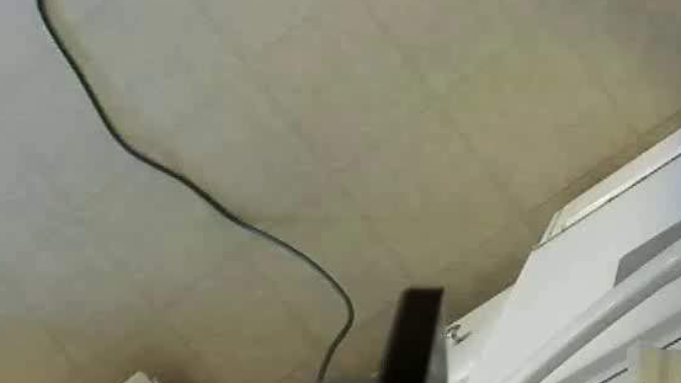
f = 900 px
depth from camera for the point at column 145, row 37
Report lengths in centimetres.
160
how far is the point at column 671, row 19 from the point at column 307, row 120 in real life
Report lengths in centimetres.
62
State how much farther from the camera the point at column 180, row 53 is than the point at column 671, row 19. Report lengths in centimetres.
28
camera to the point at column 94, row 166 distance pls
Report lengths in centimetres.
168
How far away does the point at column 544, row 163 sit from the point where this was shot in centimetres?
144
Is the point at column 307, row 120 less than 200 cm from the camera?
yes
Find out if the point at column 85, row 30 is farther than 80 cm from the camera
yes
